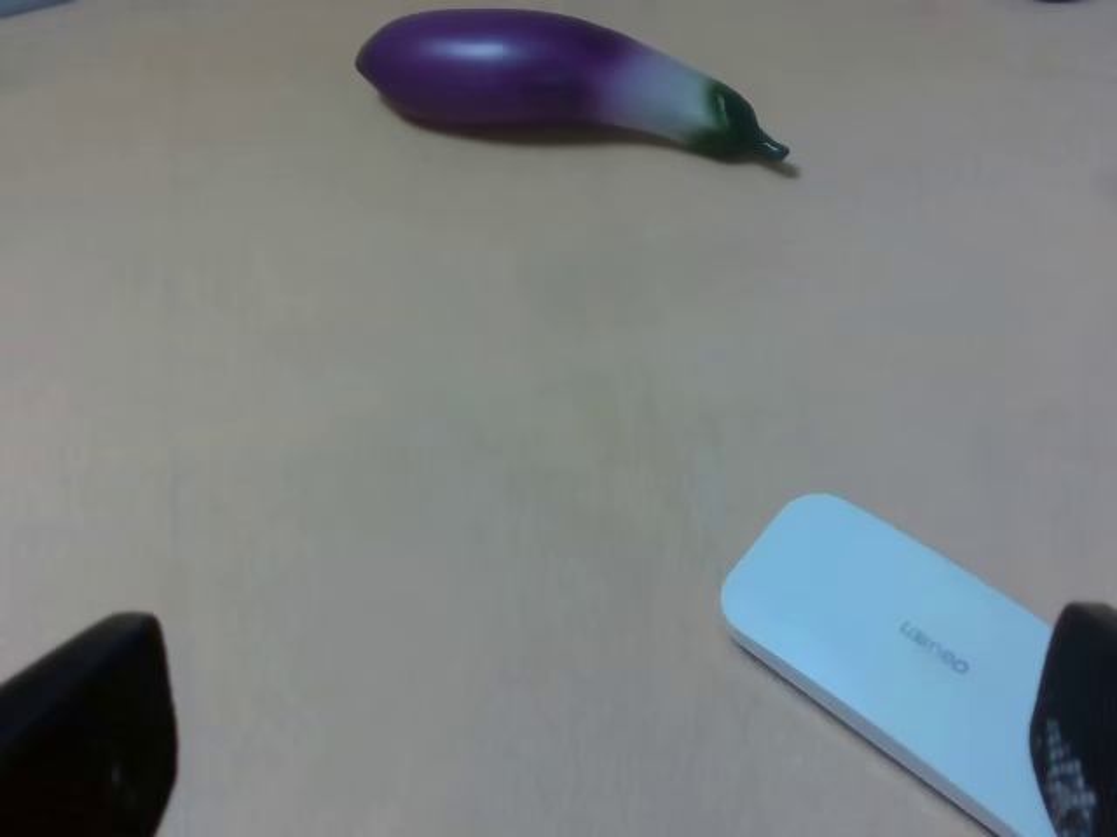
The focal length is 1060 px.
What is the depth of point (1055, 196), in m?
0.465
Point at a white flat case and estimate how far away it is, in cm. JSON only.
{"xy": [890, 647], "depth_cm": 32.9}
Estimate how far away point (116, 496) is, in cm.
40.5
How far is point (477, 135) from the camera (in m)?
0.524
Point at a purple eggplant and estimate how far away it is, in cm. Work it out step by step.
Location: (540, 72)
Opposite edges: (357, 57), (741, 96)
Apparent size = sqrt((741 - 357)^2 + (96 - 57)^2) = 386 px
Physical size ≈ 18.9 cm
Distance from the camera = focal length * physical size / apparent size = 1060 * 18.9 / 386 = 51.9 cm
